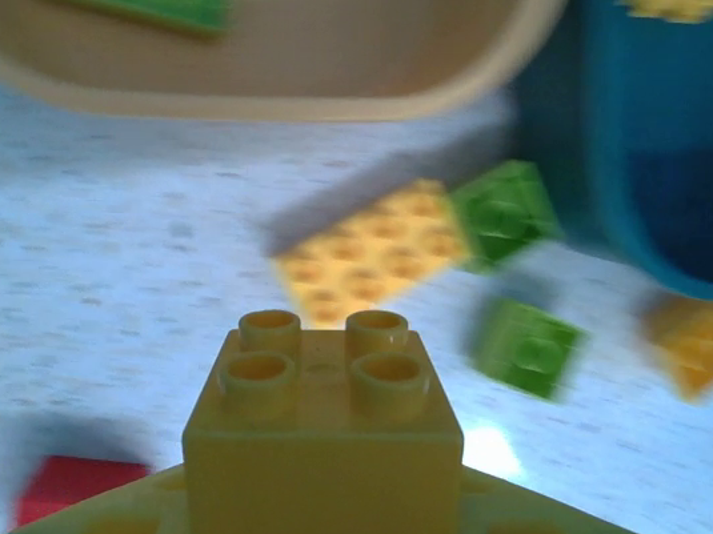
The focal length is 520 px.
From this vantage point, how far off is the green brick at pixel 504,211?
Depth: 18.7 cm.
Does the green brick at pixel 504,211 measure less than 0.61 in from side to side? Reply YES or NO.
NO
